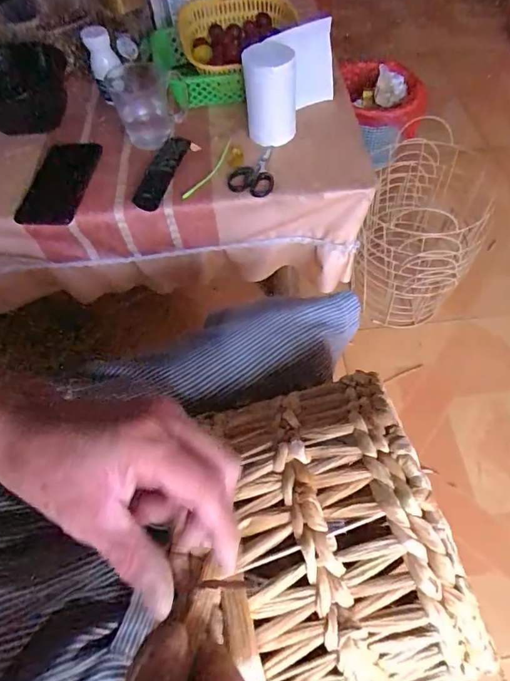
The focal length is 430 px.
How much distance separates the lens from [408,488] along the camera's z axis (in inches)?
11.08

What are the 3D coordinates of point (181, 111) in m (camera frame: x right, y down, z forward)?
(-0.115, -0.371, 0.672)

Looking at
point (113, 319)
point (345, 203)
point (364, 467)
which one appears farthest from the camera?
point (113, 319)

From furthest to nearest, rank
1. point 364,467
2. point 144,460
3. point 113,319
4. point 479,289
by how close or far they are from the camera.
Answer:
point 479,289 → point 113,319 → point 364,467 → point 144,460

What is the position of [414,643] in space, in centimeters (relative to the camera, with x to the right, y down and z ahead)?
(9.9, 18.1, 27.8)

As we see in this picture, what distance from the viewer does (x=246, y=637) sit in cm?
28.0

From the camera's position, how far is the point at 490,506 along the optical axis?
0.767m

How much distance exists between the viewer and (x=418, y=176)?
2.804 ft

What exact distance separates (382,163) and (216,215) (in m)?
0.450

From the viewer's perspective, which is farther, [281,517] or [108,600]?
[108,600]

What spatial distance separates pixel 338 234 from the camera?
658 mm

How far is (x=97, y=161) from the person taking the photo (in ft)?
2.119

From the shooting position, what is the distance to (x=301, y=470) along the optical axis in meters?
0.312

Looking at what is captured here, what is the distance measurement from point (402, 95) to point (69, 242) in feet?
3.042

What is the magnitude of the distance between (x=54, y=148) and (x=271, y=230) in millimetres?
358

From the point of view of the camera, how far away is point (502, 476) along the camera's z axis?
777mm

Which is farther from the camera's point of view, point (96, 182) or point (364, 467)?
point (96, 182)

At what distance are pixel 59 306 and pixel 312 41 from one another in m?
0.576

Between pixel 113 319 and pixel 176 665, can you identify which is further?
pixel 113 319

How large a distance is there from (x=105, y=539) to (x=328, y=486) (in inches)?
5.42

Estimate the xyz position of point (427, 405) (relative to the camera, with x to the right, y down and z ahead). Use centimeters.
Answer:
(34.5, 12.2, 84.5)

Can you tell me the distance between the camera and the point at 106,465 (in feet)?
0.814

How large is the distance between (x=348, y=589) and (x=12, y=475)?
0.207 meters
